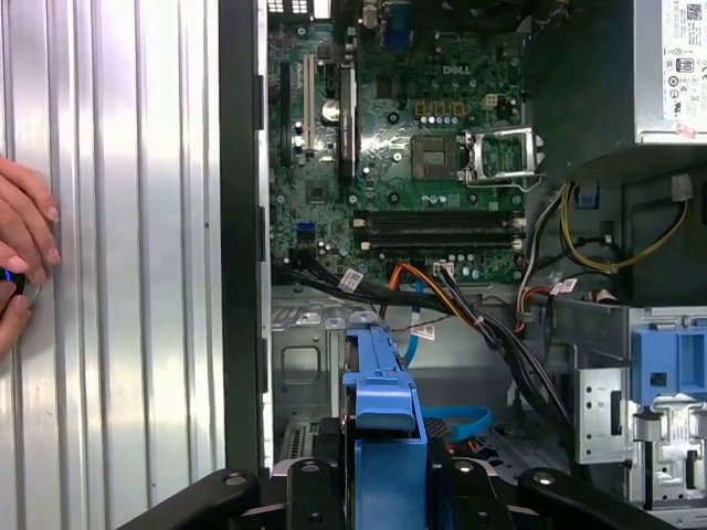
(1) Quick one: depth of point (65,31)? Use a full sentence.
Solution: Point (65,31) sits 0.409 meters from the camera.
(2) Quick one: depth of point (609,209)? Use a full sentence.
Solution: Point (609,209) sits 0.436 meters from the camera.
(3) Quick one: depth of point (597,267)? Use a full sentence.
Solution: Point (597,267) sits 0.384 meters from the camera.
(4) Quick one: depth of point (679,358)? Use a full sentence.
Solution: Point (679,358) sits 0.267 meters from the camera.
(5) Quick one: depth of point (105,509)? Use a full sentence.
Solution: Point (105,509) sits 0.414 meters from the camera.
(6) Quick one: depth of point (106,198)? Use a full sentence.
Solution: Point (106,198) sits 0.412 meters from the camera.
